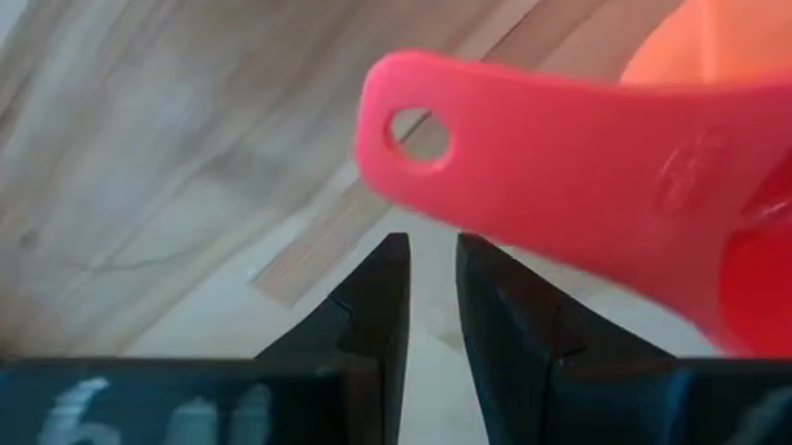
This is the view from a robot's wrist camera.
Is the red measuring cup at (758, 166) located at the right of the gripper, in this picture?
yes
